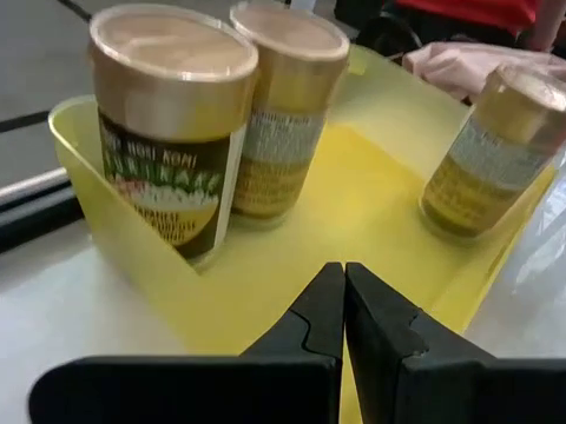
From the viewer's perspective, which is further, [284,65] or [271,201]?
[271,201]

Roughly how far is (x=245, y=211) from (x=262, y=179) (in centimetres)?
2.6

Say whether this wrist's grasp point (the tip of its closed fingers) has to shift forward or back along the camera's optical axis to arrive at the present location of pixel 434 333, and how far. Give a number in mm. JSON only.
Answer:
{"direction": "back", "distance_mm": 45}

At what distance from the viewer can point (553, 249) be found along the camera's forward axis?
294mm

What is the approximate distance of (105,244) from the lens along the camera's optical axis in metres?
0.189

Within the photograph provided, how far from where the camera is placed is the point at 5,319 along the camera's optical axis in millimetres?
169

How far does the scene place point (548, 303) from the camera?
24.9 centimetres

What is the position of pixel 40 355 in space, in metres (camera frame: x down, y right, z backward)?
(0.059, -0.099, -0.162)

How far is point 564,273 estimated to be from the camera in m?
0.274

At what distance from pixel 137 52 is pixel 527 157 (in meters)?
0.206

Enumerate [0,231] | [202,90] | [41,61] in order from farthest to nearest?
[41,61], [0,231], [202,90]

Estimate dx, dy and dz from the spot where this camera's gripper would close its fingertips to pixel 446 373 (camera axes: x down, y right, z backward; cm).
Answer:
(-0.1, 0.1, 6.4)

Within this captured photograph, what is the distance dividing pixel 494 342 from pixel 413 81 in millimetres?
201

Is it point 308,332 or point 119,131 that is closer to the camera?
point 308,332

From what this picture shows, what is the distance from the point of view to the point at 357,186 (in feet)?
0.950

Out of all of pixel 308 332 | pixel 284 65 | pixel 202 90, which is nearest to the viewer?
pixel 308 332

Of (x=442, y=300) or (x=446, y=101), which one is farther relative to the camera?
(x=446, y=101)

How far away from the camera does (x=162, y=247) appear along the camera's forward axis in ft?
0.442

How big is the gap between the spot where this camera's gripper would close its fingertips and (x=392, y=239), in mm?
159

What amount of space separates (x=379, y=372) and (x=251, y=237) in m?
0.164

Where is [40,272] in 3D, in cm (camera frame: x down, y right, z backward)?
(2.9, -11.4, -18.7)

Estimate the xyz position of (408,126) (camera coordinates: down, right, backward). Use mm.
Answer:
(-72, 106, -314)

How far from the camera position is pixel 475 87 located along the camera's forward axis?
15.53 inches

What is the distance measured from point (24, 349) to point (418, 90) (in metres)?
0.297

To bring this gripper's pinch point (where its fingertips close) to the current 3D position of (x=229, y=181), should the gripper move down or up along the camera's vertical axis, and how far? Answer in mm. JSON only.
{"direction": "up", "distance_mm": 33}

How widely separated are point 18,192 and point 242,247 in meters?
0.114

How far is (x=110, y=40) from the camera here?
0.127m
